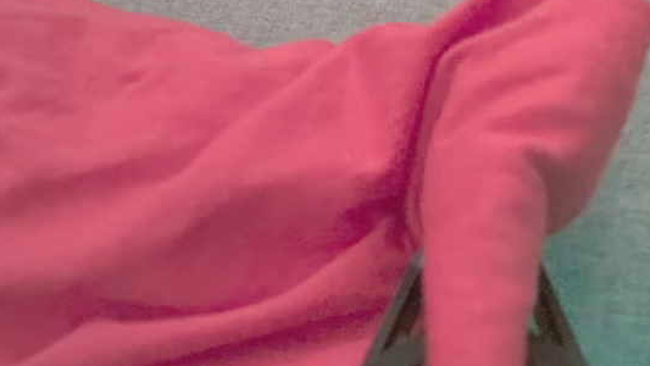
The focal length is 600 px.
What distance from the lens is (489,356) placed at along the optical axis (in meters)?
0.068

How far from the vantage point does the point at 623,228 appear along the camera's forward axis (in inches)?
4.50

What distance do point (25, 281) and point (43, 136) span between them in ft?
0.087

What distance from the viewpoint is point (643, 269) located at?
0.110 m

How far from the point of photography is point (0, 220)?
0.118 metres

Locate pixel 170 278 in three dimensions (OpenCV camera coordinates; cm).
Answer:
(-2.4, 1.6, 10.7)

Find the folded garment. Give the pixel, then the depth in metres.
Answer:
(48, 208), 0.117 metres

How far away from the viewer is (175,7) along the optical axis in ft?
0.603

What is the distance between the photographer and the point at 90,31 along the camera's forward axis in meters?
0.136

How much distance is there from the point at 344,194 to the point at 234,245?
2.0 cm

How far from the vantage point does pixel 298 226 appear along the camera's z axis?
102 mm

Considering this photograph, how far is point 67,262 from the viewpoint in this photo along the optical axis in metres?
0.109

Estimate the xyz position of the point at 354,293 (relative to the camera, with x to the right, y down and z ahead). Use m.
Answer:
(0.005, 0.017, 0.098)
